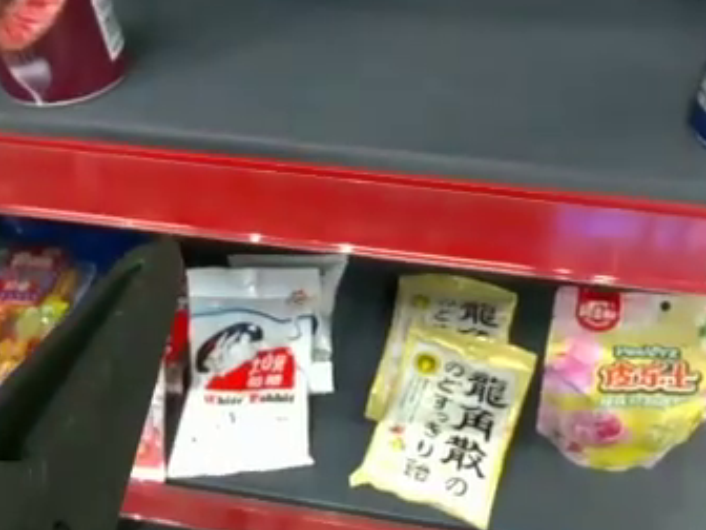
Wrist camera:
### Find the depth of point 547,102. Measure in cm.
It's roughly 34.1cm from the lens.

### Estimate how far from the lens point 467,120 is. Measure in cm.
Close to 33.2cm.

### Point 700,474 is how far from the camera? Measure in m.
Roughly 0.662m from the viewpoint.

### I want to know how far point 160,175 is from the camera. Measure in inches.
About 13.2in.

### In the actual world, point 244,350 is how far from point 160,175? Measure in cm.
About 40.5cm, straight-line.

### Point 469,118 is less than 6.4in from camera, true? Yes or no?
no

